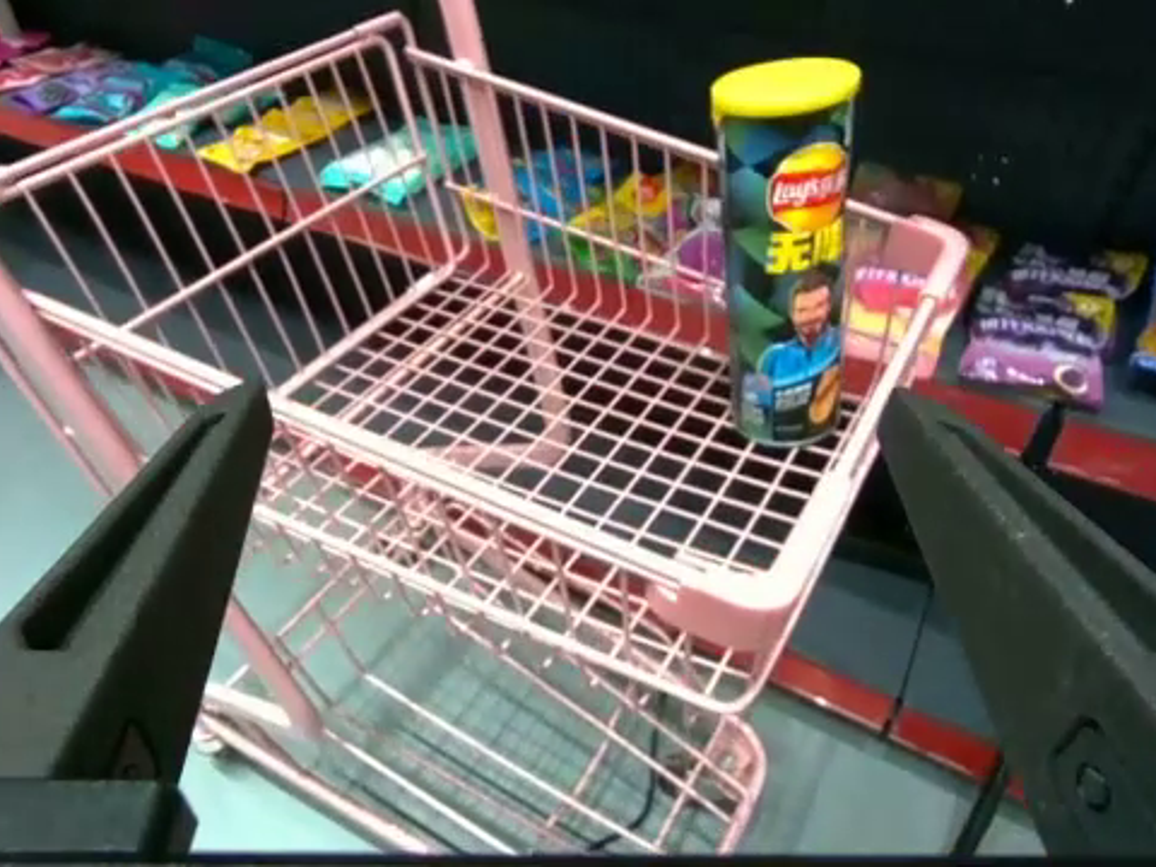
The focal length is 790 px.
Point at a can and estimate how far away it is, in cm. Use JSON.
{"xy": [781, 104], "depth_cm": 35.4}
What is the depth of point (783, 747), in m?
0.947
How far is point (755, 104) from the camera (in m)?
0.359
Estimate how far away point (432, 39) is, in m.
1.033
